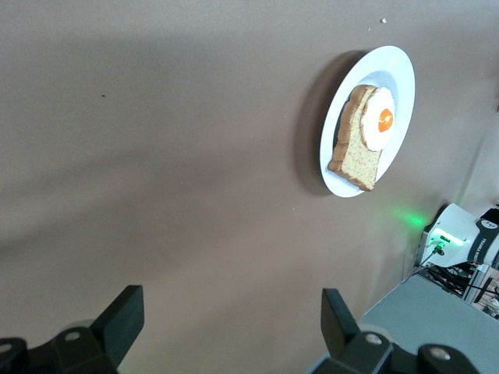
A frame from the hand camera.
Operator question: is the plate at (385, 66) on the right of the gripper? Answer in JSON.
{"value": true}
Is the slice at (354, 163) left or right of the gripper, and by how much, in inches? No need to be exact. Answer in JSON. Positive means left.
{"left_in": -6}
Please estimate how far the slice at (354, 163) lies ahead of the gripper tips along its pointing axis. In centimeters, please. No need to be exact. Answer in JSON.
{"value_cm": 27}
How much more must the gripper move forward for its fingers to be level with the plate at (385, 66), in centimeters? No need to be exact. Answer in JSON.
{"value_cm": 26}
